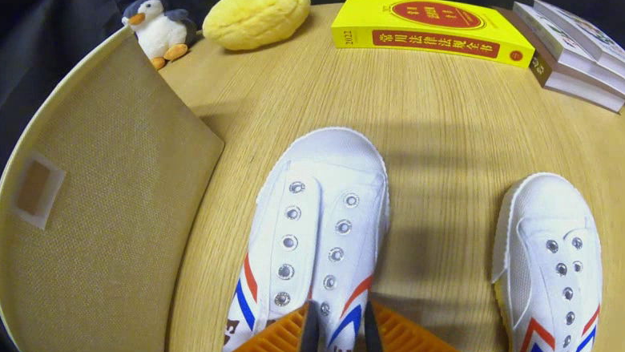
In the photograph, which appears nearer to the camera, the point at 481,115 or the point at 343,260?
the point at 343,260

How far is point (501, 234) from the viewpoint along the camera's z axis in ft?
0.432

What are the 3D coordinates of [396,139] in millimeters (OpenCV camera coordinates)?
(71, -37, 217)

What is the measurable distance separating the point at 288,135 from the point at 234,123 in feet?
0.250

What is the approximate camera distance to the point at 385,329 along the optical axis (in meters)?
0.098

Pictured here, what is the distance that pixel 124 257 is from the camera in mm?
144

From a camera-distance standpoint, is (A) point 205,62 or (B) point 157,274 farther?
(A) point 205,62

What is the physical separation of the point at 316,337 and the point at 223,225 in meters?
0.144

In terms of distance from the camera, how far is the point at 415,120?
0.732 ft

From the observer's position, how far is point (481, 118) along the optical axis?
20.5 cm

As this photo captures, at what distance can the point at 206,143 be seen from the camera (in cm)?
23.0

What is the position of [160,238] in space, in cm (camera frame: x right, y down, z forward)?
(-12.2, 5.3, 17.8)

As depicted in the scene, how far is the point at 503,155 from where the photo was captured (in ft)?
0.589

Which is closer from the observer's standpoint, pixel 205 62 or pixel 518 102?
pixel 518 102

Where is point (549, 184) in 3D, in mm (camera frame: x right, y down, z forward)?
(153, 2, 120)

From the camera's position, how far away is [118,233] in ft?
0.466

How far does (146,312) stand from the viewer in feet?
0.494

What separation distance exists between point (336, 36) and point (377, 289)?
33.5 cm

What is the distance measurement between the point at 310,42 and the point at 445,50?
0.193 metres

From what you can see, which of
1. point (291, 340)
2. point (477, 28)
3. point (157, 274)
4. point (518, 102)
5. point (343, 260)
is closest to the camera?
point (291, 340)

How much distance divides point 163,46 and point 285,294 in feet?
1.873

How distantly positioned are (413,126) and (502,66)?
0.598 feet

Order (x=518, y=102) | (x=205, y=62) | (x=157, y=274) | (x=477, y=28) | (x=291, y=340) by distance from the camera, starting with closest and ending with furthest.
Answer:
(x=291, y=340), (x=157, y=274), (x=518, y=102), (x=477, y=28), (x=205, y=62)
